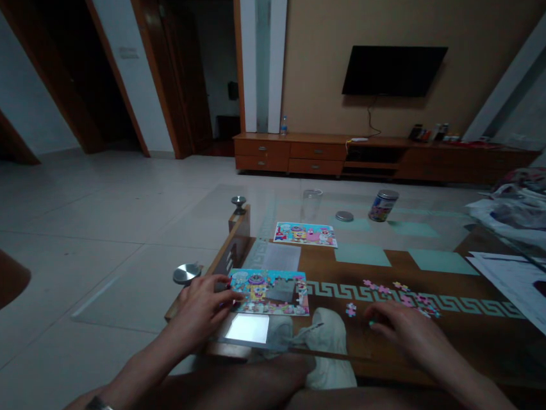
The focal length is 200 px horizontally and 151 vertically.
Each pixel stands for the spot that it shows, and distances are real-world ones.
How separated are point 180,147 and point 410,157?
2.35m

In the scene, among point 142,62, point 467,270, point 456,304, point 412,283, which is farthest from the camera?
point 142,62

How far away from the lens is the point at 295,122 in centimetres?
177.8

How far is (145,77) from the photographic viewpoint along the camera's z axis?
66.36 inches

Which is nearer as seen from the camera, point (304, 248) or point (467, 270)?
point (467, 270)

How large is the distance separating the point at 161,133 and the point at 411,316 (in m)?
2.58

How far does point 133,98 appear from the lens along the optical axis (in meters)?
1.84

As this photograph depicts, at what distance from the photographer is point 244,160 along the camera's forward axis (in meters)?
1.75

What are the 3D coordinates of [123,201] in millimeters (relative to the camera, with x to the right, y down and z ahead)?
(-1034, -38, 1404)

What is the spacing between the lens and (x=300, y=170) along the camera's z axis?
1803mm

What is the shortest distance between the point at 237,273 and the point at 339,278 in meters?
0.52

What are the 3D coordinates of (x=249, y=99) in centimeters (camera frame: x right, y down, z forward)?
(-20.9, -123.4, 169.8)

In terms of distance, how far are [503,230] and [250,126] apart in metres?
1.91

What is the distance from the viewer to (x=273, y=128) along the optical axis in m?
1.82

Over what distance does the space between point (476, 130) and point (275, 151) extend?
1.78 metres

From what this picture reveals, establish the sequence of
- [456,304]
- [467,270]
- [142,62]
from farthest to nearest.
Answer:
[142,62]
[467,270]
[456,304]

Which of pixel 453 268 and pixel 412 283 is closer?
pixel 453 268

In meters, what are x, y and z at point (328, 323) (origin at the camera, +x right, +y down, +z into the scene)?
(0.145, 0.408, 0.542)

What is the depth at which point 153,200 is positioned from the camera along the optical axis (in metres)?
1.44

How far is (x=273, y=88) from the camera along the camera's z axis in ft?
5.33

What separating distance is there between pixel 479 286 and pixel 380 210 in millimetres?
492

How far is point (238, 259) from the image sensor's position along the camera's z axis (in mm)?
824

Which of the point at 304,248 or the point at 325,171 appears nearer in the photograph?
the point at 304,248
